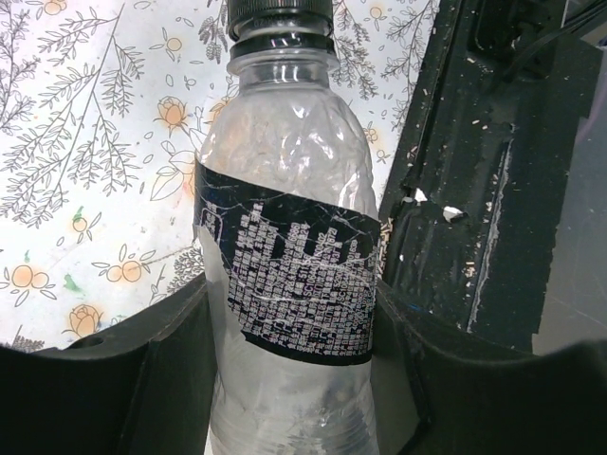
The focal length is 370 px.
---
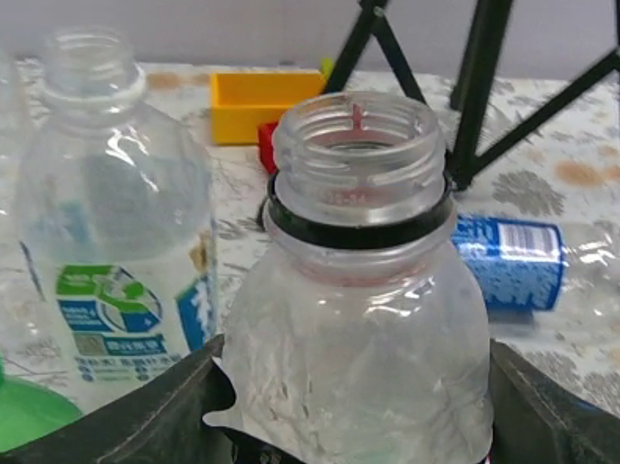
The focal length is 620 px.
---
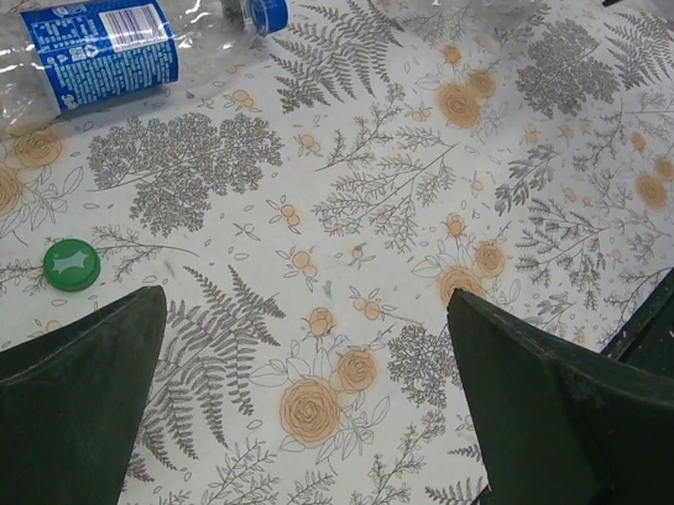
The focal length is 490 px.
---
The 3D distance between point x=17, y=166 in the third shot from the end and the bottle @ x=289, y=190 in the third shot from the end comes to twenty-one centimetres.
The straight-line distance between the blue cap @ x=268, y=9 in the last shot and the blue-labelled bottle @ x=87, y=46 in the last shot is thirteen centimetres.
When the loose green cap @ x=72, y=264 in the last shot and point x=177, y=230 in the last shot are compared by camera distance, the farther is point x=177, y=230 in the last shot.
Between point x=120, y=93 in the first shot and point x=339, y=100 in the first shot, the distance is nineteen centimetres.
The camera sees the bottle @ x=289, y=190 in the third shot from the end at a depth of nine centimetres.
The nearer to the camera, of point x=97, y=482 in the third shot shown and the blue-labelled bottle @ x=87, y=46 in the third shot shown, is point x=97, y=482 in the third shot shown.
